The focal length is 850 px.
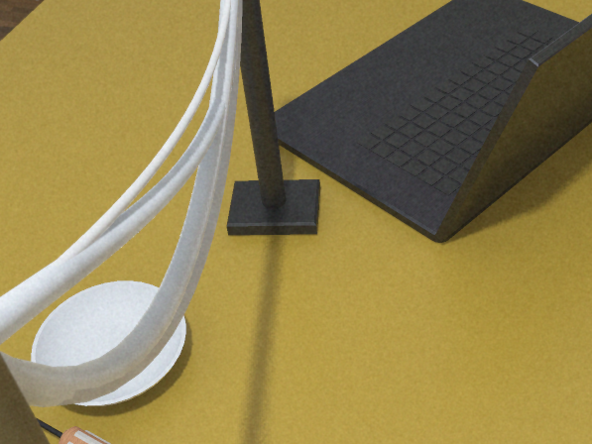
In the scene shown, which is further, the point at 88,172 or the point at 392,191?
the point at 88,172

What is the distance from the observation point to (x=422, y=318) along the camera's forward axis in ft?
2.157

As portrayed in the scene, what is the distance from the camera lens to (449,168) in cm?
75.9

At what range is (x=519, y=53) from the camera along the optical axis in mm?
878

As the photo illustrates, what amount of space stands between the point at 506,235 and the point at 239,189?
0.776 feet

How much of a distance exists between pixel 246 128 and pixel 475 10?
0.998 feet

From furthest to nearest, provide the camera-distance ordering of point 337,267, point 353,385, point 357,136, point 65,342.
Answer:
1. point 357,136
2. point 337,267
3. point 65,342
4. point 353,385

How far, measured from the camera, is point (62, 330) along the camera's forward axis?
0.663 meters

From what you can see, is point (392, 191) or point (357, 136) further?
point (357, 136)

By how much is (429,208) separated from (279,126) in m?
0.185

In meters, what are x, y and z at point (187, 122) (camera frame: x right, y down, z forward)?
(-0.054, -0.050, 0.423)

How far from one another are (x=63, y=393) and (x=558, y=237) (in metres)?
0.540

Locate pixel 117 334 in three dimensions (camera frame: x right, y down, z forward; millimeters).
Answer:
(-141, 89, 668)

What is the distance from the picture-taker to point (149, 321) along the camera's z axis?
353 mm

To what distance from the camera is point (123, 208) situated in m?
0.318

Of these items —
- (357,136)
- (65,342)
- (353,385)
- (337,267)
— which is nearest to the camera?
(353,385)

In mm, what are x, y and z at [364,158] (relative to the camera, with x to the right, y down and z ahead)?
(63, -59, 782)

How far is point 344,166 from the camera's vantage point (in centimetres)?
77.5

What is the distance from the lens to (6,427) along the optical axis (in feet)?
0.682

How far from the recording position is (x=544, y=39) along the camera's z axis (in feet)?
2.925

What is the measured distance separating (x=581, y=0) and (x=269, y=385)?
61.0 centimetres

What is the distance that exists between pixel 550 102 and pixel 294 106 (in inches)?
11.69
